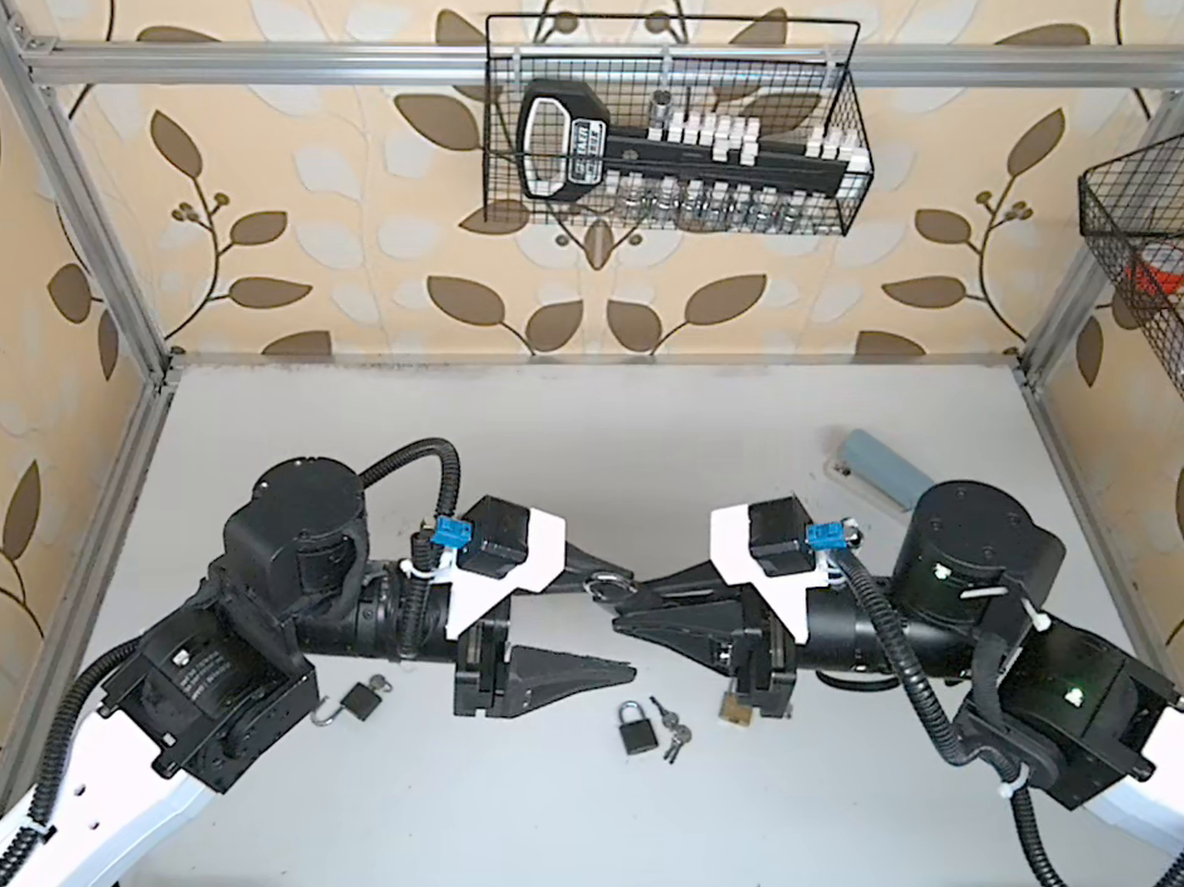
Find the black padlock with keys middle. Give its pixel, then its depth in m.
(637, 736), 0.898 m
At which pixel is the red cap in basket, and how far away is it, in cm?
(1162, 269), 89.6 cm
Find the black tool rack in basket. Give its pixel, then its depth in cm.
(568, 150), 86.4 cm
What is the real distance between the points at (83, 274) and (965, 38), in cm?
101.9
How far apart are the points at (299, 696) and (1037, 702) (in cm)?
37.8
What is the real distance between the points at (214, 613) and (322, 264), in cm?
72.5
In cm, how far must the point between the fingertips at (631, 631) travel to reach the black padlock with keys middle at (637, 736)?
39.8
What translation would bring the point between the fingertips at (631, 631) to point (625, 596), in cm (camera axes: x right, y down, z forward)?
-0.4, -2.2, -0.8
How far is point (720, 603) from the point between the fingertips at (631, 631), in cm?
5.6
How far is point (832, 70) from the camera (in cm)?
92.5
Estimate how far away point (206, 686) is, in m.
0.46
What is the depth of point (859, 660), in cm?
51.6
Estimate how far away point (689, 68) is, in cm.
92.1
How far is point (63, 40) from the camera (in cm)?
93.9
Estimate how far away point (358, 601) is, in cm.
50.9
